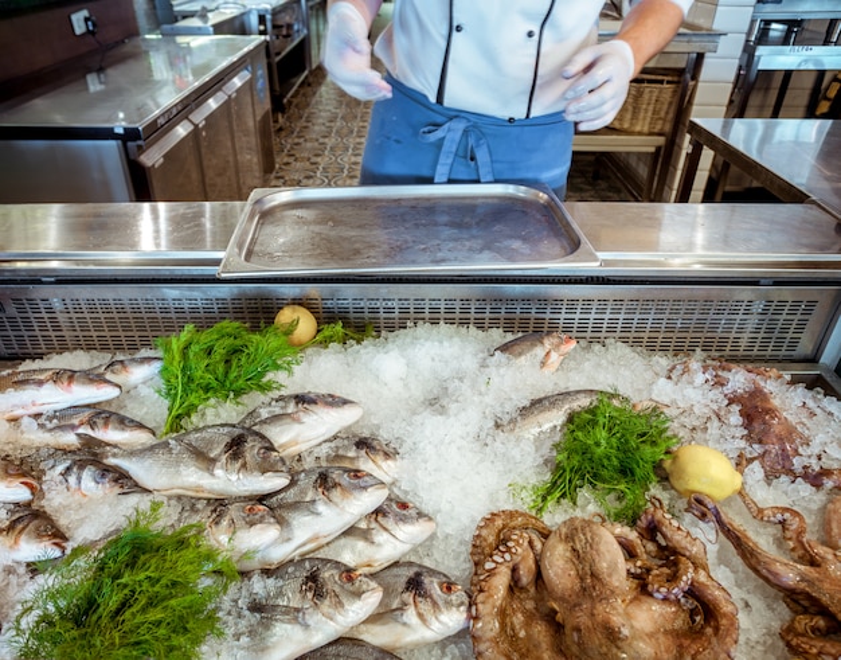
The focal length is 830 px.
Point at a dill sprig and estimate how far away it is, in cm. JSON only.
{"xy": [607, 459], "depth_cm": 98.7}
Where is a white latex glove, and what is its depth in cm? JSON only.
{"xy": [598, 84], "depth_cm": 114.0}
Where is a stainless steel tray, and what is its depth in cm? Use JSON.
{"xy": [403, 230], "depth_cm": 113.4}
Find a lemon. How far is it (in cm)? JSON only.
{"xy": [701, 472], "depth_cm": 96.6}
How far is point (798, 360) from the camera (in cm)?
118.5
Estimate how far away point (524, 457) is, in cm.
101.4
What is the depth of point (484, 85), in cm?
136.3
